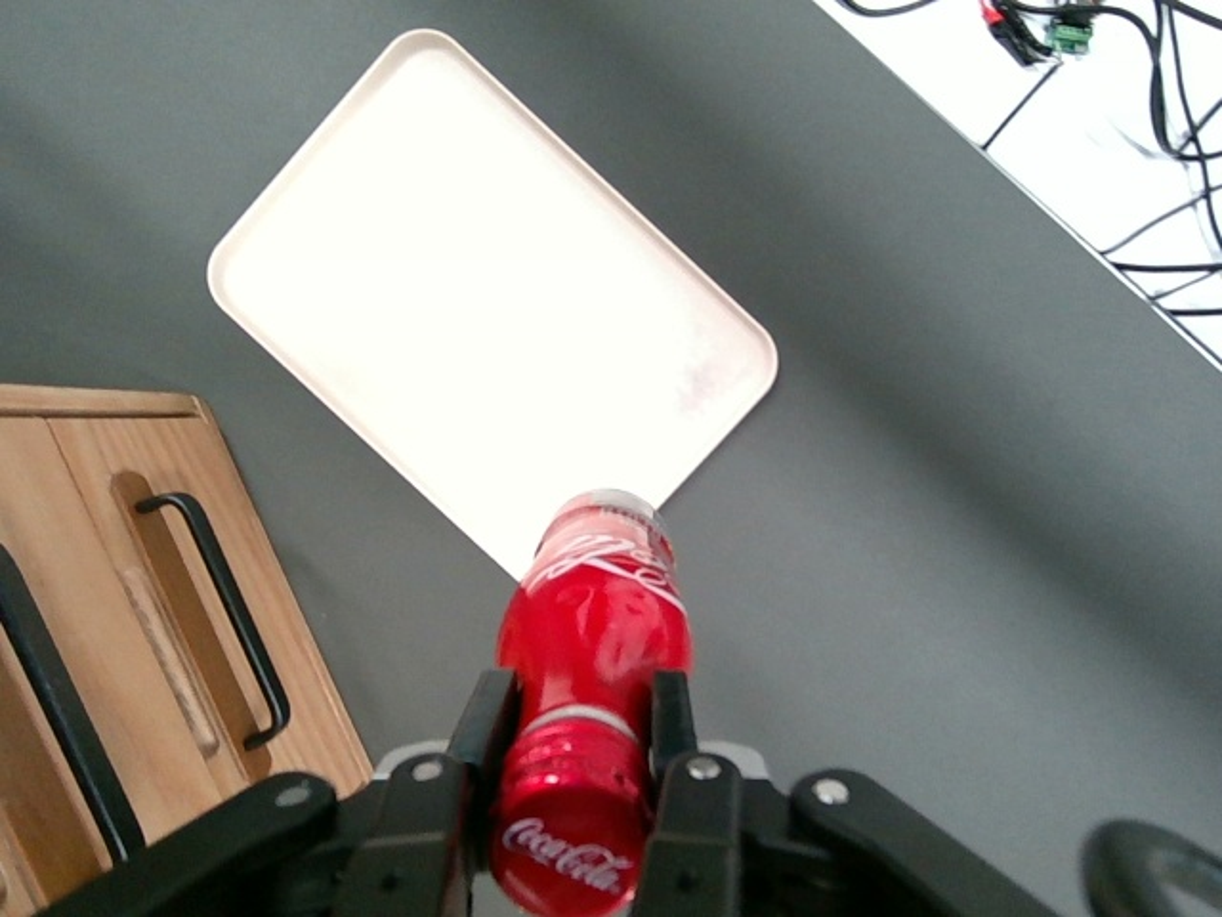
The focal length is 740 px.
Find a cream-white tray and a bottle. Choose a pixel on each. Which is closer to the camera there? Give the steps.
Cream-white tray: at (440, 268), depth ≈ 55.7 cm
Bottle: at (596, 619), depth ≈ 15.6 cm
Depths: 15.6 < 55.7
Closer to the camera: bottle
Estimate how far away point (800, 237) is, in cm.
55.2
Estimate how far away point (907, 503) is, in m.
0.564
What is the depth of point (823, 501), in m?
0.566
